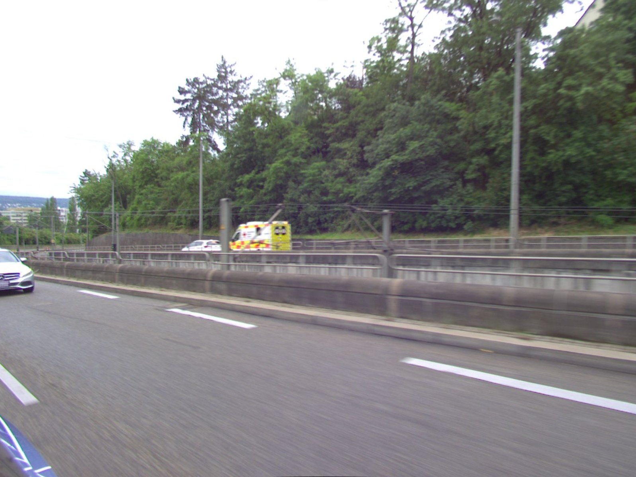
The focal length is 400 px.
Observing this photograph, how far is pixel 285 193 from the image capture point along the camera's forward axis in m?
36.0

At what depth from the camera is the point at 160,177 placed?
63825 millimetres

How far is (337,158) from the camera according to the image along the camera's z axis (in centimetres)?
3500

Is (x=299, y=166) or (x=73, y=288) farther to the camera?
(x=299, y=166)

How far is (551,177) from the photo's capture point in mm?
22219

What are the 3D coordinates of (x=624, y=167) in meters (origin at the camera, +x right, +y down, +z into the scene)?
(15.48, -3.49, 19.71)

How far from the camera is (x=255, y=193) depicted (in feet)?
126

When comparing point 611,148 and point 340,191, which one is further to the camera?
point 340,191

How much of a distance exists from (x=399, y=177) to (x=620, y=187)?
38.7ft

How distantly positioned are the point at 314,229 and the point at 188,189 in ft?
87.5

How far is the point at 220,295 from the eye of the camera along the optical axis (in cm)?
933

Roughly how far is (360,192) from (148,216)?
37.7 m

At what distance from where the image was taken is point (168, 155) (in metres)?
64.4

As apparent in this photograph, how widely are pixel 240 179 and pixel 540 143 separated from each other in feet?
83.1

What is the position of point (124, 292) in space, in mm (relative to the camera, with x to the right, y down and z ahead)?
(-5648, 1533, 11680)

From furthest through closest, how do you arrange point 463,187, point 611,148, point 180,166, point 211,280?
point 180,166, point 463,187, point 611,148, point 211,280

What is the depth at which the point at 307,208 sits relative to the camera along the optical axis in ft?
107

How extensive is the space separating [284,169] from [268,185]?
249 cm

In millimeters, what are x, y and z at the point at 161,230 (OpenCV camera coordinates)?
(-20524, -1002, 52555)

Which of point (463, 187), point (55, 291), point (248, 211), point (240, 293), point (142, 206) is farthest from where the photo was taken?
point (142, 206)

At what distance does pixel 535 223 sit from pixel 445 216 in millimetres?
5147

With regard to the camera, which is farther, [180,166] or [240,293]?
[180,166]

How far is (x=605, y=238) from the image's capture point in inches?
731
